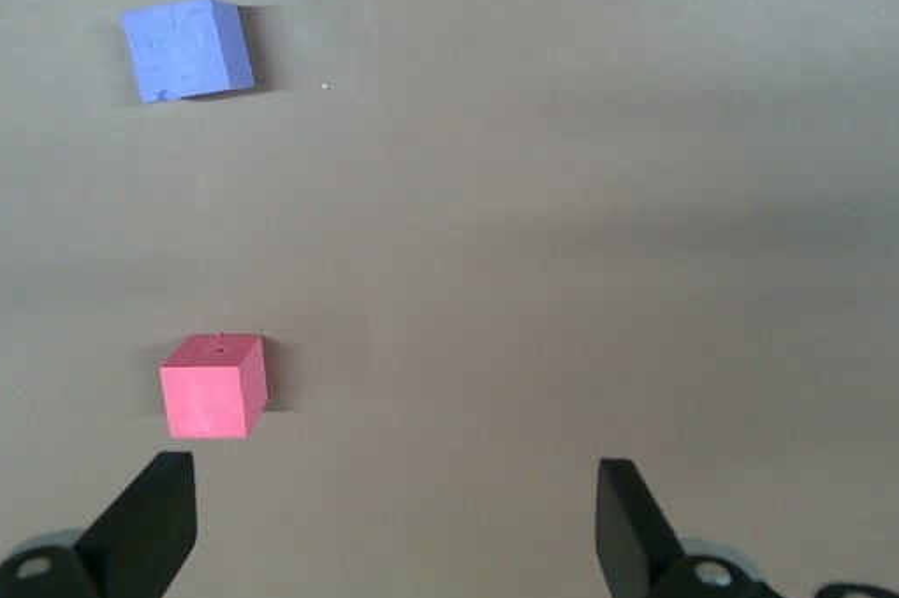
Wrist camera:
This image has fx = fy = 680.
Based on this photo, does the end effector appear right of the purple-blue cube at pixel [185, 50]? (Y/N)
Y
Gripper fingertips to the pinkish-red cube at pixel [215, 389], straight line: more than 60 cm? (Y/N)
N
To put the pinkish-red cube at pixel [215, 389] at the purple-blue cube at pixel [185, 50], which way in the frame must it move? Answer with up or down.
up
